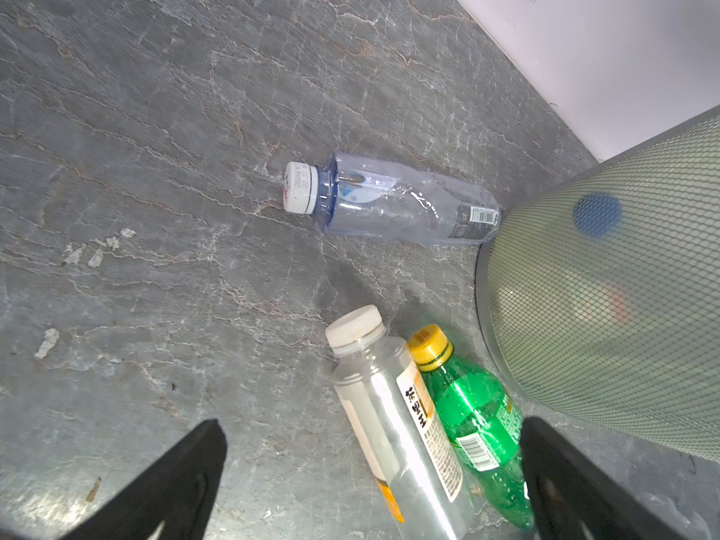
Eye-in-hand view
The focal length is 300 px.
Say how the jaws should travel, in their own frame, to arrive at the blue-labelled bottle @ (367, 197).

0.2 inches to the right / 1.3 inches up / 5.8 inches forward

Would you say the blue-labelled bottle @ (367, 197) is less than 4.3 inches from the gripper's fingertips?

nope

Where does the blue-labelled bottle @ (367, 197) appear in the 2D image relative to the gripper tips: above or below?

above

